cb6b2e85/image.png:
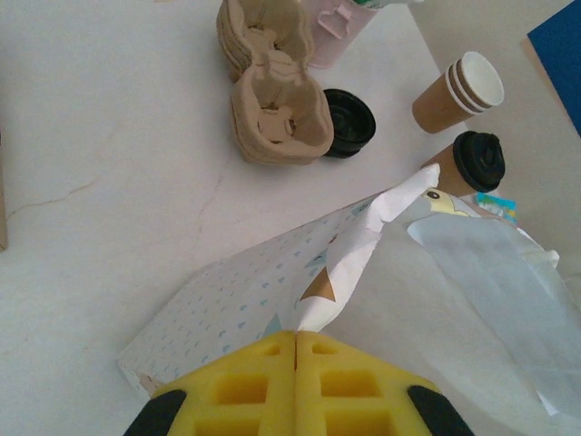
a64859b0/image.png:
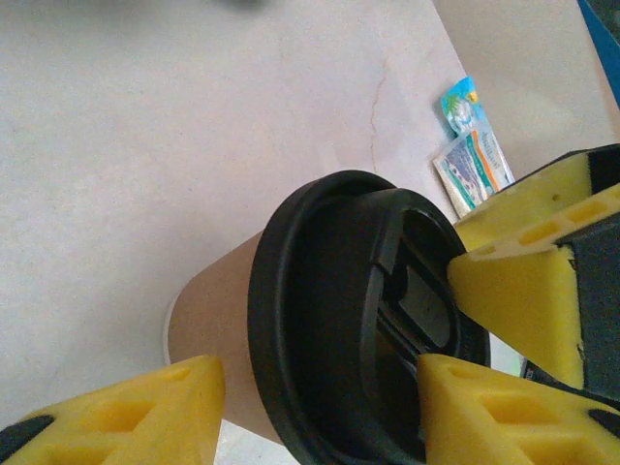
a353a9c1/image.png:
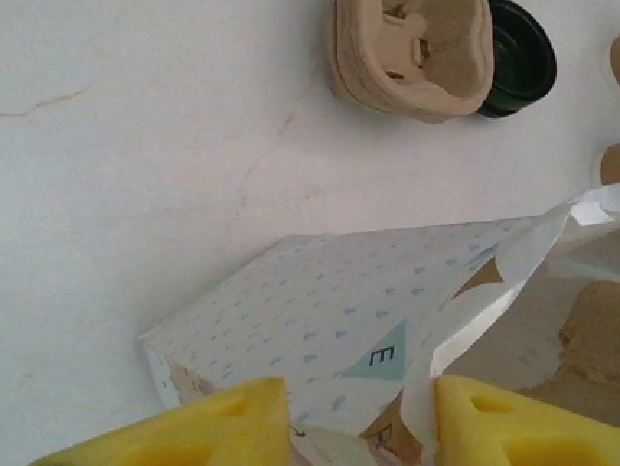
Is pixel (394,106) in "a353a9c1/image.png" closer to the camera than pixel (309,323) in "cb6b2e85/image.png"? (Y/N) N
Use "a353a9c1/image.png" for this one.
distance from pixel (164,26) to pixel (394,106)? 145 mm
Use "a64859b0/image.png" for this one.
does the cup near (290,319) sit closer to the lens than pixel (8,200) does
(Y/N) Y
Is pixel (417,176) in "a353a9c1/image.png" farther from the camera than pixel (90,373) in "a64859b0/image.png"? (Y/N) Y
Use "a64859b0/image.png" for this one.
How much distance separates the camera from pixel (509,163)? 578 mm
